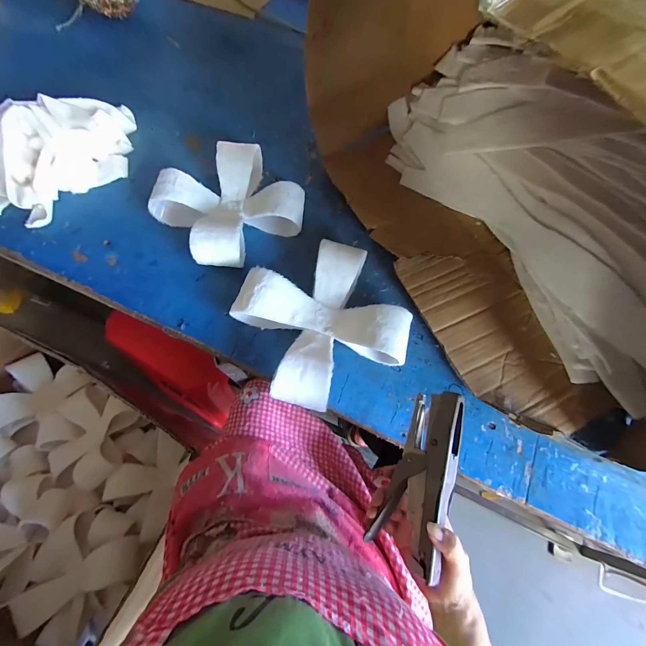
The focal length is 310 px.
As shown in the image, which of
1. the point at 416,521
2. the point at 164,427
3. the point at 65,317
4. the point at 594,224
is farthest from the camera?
the point at 65,317

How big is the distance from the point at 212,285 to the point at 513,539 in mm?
1351

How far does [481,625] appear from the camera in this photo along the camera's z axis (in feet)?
1.031

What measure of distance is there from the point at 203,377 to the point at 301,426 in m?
0.264

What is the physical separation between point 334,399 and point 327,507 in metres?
0.149

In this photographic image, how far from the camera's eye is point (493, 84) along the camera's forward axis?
0.542 metres

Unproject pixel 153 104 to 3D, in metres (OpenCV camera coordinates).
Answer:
(-0.391, -0.503, 0.713)

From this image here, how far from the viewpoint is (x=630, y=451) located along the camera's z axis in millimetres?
433

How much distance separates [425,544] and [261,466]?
0.844 feet

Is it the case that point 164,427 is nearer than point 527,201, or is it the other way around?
point 527,201

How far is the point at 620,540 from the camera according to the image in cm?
41.4

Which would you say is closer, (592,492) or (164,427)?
(592,492)

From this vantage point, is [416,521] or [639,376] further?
[639,376]

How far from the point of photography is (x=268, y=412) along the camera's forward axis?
56.7 centimetres

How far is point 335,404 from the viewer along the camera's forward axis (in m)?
0.463

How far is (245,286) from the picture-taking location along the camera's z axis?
1.545 ft

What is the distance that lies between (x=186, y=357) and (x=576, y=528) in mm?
730

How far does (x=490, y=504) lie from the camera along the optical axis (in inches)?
38.63

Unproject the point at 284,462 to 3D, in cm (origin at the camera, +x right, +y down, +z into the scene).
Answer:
(-6.2, 22.5, 50.1)

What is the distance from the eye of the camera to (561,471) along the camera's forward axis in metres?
0.440

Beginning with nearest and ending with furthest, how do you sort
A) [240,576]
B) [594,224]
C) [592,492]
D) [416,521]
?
[240,576] < [416,521] < [592,492] < [594,224]

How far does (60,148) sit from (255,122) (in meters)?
0.384

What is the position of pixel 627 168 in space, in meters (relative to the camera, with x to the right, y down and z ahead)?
(0.450, -0.229, 0.459)
